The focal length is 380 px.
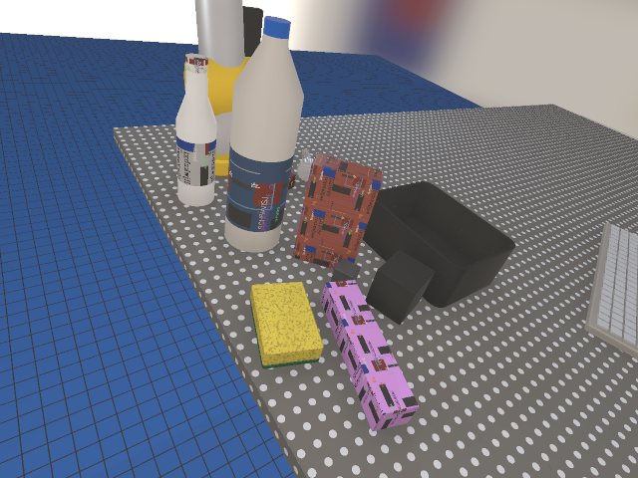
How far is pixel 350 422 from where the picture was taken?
406 millimetres

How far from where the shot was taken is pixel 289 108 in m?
0.459

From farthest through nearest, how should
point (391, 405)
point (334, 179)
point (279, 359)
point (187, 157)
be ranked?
1. point (187, 157)
2. point (334, 179)
3. point (279, 359)
4. point (391, 405)

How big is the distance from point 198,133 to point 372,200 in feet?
0.912

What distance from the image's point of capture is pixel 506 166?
108.0cm

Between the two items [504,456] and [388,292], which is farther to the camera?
[388,292]

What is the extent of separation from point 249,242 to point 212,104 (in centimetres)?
26.0

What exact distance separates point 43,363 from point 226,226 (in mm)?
1108

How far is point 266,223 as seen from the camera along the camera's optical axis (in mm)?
558

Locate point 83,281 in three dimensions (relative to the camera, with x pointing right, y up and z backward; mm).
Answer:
(-955, -172, -1549)

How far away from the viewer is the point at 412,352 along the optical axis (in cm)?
49.6

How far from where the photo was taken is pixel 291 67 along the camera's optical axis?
0.452 meters

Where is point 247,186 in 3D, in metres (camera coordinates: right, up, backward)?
(-0.096, 0.070, -0.515)

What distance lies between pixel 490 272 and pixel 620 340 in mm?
210

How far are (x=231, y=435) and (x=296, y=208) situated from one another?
869 mm

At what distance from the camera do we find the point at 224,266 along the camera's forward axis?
55.0 centimetres

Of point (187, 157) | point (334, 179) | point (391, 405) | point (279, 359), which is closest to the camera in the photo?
point (391, 405)

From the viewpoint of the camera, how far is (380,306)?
0.535 meters

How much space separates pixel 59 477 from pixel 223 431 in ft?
1.435

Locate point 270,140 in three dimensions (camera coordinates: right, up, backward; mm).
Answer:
(-60, 122, -475)

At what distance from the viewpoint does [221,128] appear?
70.2 centimetres

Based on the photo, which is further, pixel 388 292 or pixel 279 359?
pixel 388 292

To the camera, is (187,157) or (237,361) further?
(187,157)
